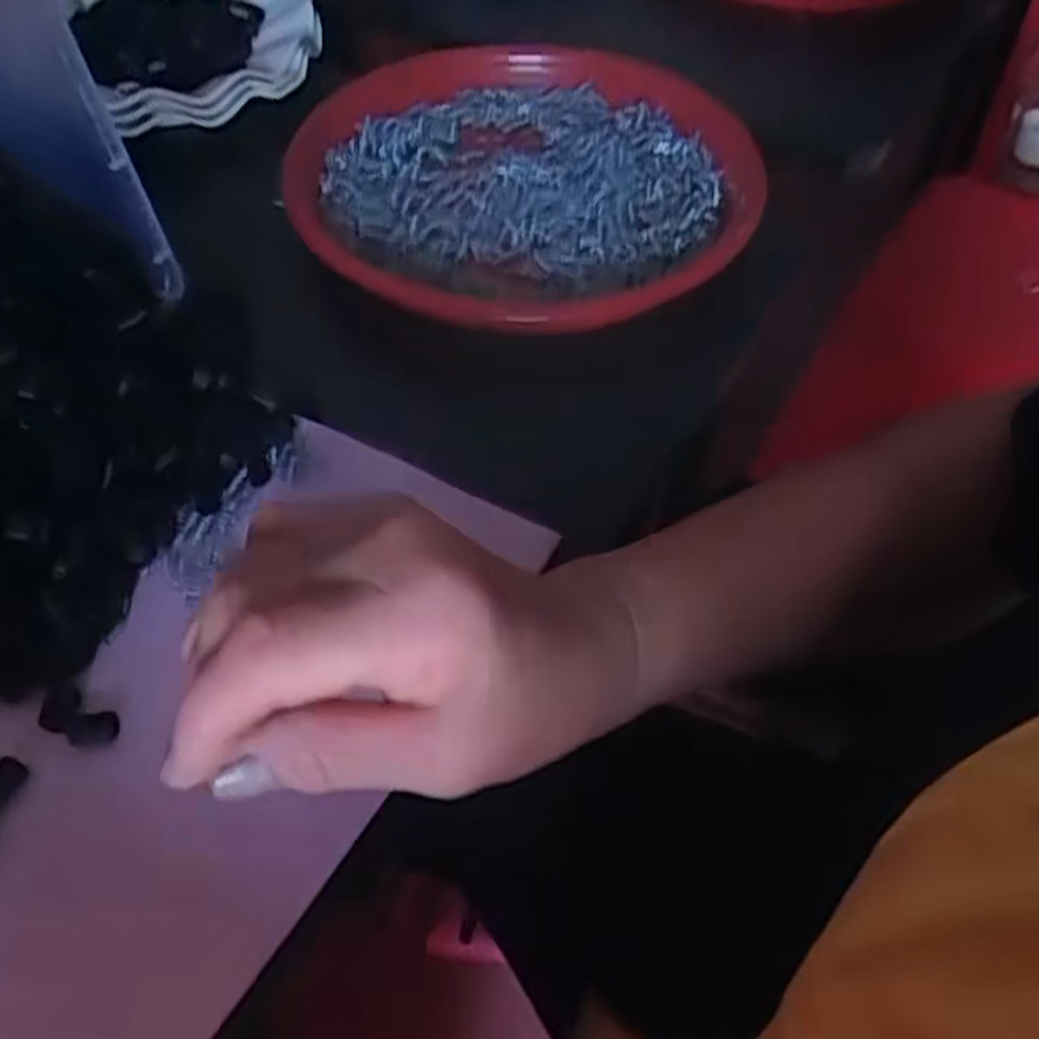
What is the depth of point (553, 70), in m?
0.49
